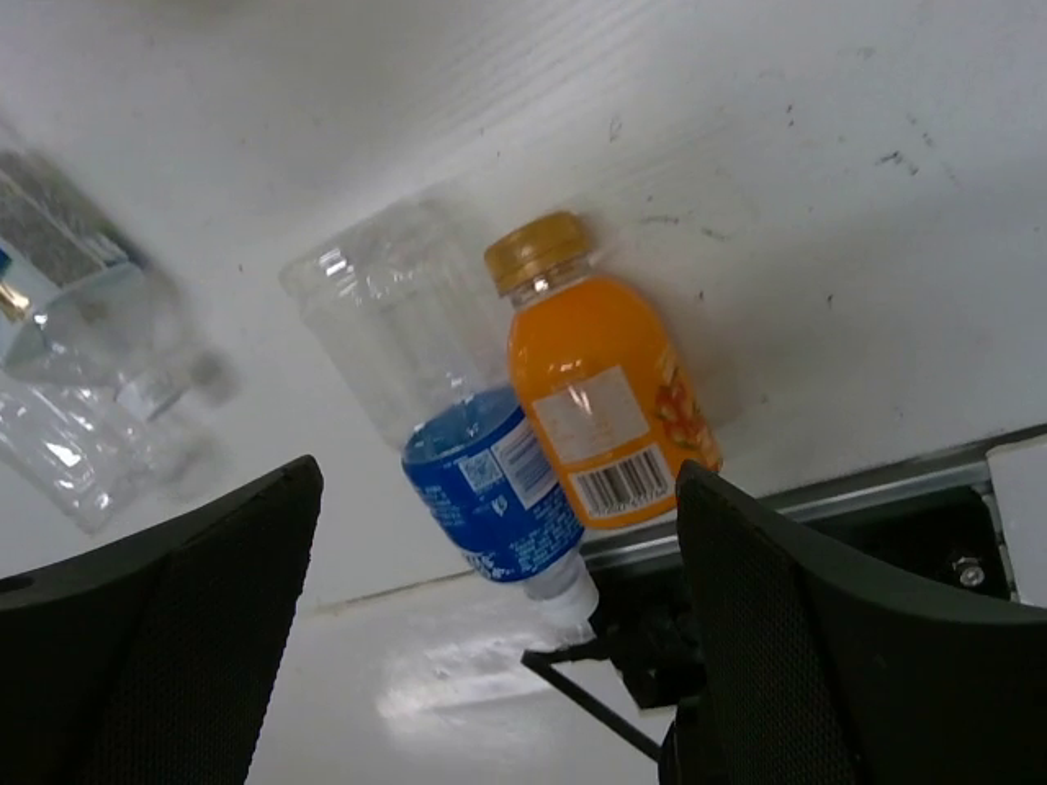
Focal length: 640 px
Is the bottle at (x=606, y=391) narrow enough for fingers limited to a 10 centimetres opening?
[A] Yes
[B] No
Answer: A
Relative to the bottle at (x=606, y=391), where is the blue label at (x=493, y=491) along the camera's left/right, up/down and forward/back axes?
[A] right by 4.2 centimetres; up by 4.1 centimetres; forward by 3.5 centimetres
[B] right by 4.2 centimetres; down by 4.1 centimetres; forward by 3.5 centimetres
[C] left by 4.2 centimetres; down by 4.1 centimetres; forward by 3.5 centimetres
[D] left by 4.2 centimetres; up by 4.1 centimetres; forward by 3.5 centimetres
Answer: C
